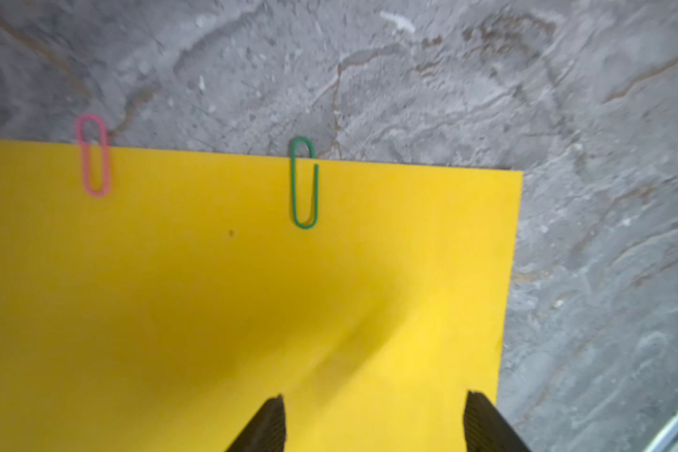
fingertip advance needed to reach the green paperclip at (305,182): 3.8cm.
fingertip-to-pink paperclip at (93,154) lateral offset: Left by 7.9cm.
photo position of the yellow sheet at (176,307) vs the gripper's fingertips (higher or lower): Higher.
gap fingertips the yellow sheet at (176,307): 6.9cm.
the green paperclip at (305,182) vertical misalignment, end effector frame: Up by 5.3cm.
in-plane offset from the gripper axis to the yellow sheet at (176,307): Left by 6.4cm, then up by 2.1cm.
